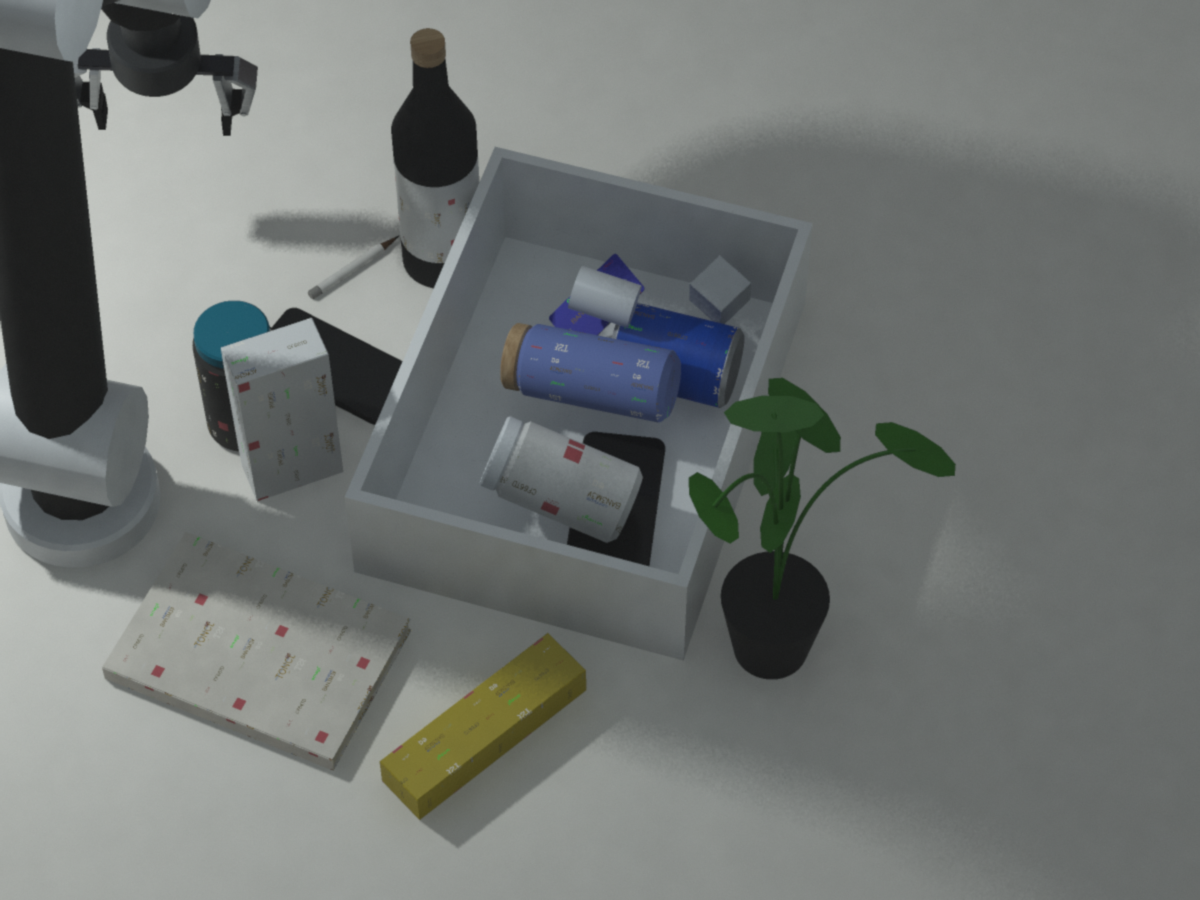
[request] camera to the box at column 283, row 408 distance pls
Tell me briefly.
[reply] Approximately 8ft.
[request] What's the camera's distance to the bottle at column 432, row 161? Tell me briefly.
[reply] The bottle at column 432, row 161 sits about 9ft away.
[request] Estimate the distance from the camera to the surface at column 819, row 697. Tell me briefly.
[reply] Close to 8ft.
[request] Where along the depth axis is the jar at column 591, row 371, counting from the camera? Tell me briefly.
[reply] About 9ft.
